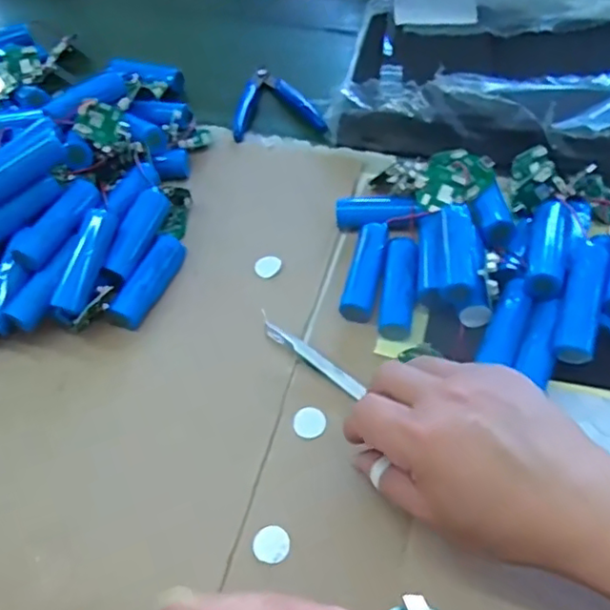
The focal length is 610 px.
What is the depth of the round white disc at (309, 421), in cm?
37.8
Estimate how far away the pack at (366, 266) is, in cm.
42.4
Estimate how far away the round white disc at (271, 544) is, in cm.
33.7
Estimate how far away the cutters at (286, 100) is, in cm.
56.1
